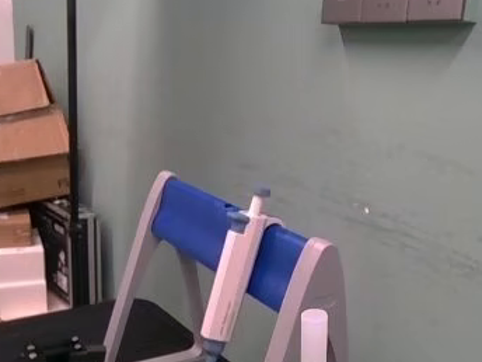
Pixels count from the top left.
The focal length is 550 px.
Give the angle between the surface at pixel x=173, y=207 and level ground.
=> 75 degrees.
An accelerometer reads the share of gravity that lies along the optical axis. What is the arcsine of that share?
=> 13 degrees.
